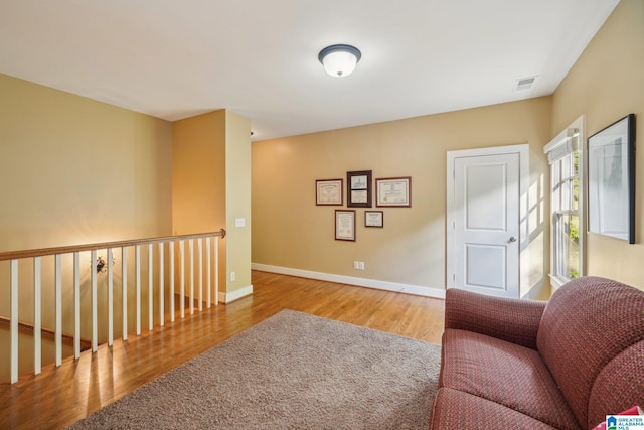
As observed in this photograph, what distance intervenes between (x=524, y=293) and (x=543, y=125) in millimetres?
1986

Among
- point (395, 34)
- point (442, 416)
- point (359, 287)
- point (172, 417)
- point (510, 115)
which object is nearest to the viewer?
point (442, 416)

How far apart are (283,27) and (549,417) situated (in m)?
2.57

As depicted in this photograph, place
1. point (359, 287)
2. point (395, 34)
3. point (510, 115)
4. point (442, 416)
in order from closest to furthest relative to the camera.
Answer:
point (442, 416) → point (395, 34) → point (510, 115) → point (359, 287)

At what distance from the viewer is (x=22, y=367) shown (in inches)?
111

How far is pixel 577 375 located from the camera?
3.46 ft

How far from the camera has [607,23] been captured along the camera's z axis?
1.84 metres

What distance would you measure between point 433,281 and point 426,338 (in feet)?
4.30

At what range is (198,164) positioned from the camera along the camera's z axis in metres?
3.84

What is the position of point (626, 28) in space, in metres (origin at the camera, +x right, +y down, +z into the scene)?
(1.82, -1.11, 1.63)

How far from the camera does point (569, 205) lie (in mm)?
2590

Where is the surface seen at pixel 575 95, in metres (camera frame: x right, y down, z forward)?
(2.23, -1.06, 2.41)

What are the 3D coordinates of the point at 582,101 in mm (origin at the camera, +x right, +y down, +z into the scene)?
(2147, -939, 2252)

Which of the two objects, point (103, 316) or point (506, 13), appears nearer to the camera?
point (506, 13)

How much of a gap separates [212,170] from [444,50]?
2964 mm

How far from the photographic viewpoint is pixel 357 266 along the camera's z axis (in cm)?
436

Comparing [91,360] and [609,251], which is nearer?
[609,251]

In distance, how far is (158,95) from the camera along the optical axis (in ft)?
10.3

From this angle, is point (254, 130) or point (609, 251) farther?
point (254, 130)

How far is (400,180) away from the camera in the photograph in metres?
3.98

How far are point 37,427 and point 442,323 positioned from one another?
3234mm

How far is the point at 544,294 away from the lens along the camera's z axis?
3.21m

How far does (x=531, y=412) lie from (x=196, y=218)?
391 centimetres
